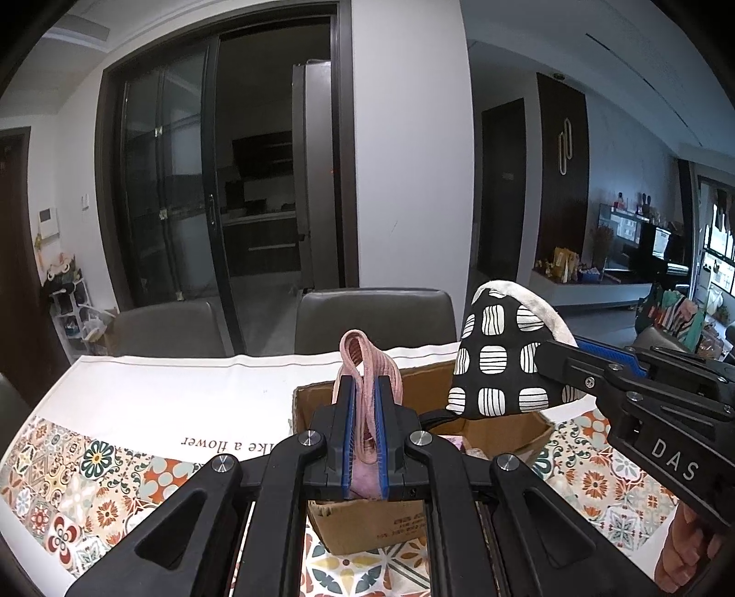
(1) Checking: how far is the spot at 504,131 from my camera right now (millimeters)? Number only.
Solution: 2288
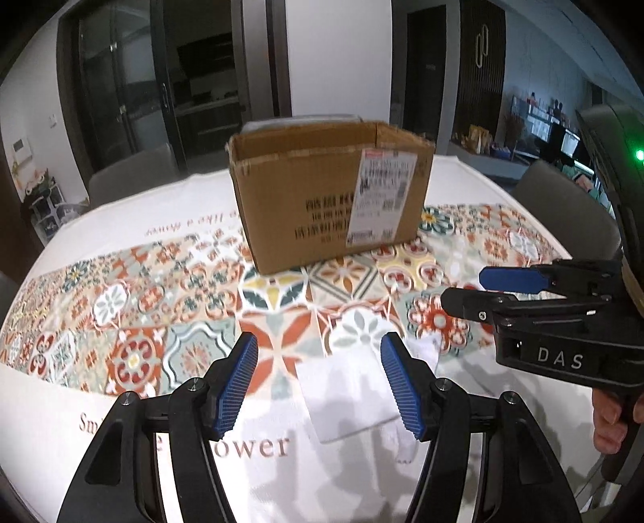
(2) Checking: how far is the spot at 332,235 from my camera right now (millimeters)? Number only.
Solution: 290
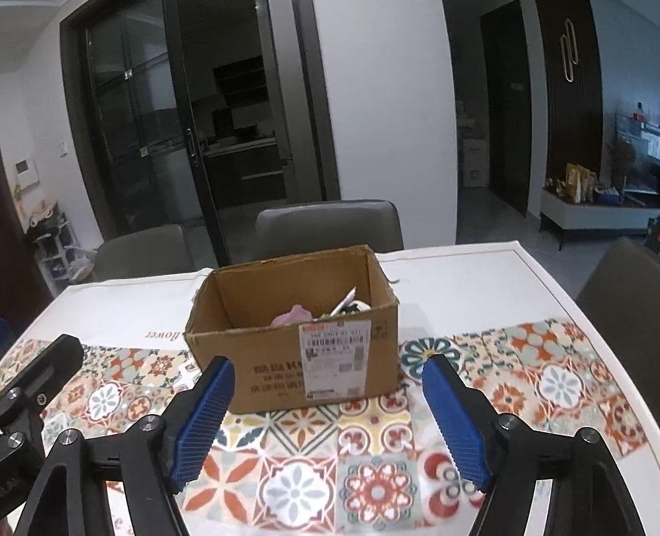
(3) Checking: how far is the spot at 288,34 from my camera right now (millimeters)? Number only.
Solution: 1194
